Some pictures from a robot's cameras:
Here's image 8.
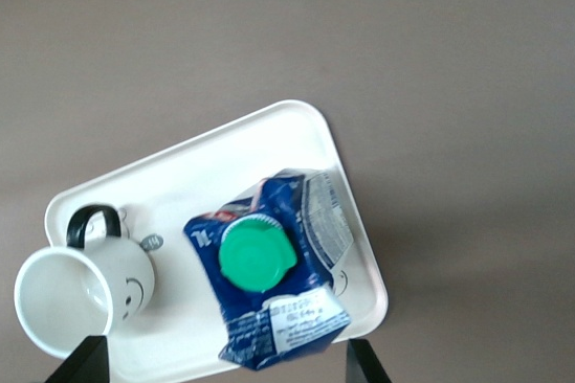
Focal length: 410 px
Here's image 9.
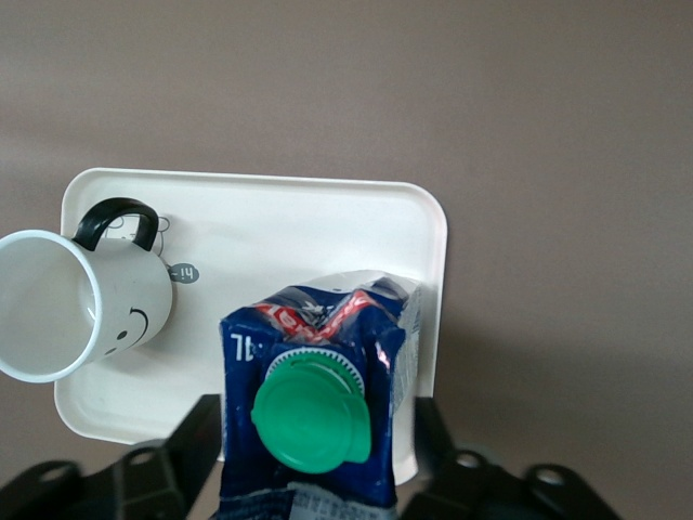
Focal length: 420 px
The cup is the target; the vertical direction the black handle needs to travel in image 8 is down.
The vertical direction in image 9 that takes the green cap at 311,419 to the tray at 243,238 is up.
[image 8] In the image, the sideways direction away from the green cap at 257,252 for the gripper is left.
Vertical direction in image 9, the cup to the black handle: up.
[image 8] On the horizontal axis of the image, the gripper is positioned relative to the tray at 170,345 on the right.
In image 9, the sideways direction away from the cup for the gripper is right.
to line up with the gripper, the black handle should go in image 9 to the right.
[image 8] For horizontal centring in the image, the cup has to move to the right.
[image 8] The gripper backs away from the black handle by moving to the right.
